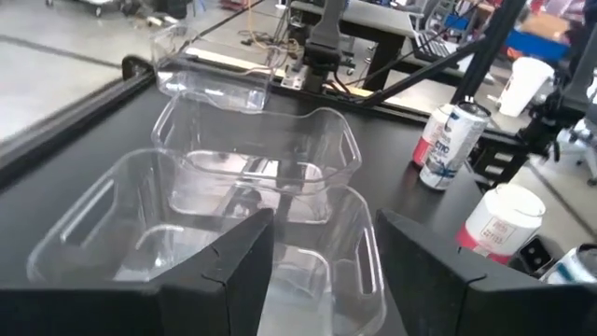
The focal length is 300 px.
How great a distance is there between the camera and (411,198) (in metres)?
0.52

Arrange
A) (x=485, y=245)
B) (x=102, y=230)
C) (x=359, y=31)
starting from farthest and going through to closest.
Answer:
(x=359, y=31) → (x=485, y=245) → (x=102, y=230)

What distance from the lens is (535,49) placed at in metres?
3.84

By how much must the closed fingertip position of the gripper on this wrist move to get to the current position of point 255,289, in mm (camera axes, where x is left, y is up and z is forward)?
(22, -12, -31)

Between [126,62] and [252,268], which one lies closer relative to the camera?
[252,268]

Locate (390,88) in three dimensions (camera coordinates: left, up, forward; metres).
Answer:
(-0.236, 0.219, 0.797)

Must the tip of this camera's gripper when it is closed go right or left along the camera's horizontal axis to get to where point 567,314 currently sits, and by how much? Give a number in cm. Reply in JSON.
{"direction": "right", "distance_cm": 2.5}

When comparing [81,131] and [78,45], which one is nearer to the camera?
[81,131]

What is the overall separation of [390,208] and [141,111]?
0.49m

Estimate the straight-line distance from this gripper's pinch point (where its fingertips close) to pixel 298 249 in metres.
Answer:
0.27

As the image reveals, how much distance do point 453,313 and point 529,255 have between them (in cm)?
48.6

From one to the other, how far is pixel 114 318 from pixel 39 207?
1.443 ft

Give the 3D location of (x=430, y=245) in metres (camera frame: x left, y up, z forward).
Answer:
(-0.032, -0.018, 0.074)

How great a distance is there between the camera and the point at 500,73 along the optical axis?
4606 mm

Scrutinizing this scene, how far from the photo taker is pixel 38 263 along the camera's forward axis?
220 millimetres

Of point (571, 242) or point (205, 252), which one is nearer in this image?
point (205, 252)

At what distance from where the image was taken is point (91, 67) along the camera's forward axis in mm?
2993

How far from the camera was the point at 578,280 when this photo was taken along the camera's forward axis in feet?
0.76

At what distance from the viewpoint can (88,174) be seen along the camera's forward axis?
0.42 metres

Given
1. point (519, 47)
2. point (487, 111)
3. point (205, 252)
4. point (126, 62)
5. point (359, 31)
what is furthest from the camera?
point (519, 47)

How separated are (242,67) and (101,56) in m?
3.20

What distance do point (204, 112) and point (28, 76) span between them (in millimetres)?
3169

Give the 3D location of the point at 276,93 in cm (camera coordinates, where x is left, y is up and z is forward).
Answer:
(6.3, 20.0, 78.4)

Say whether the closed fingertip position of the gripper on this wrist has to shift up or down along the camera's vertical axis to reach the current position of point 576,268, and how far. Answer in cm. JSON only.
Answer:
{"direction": "down", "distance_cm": 5.7}

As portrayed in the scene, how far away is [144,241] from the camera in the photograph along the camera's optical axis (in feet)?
1.11

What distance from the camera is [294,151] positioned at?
540 millimetres

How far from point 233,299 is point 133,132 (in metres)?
0.55
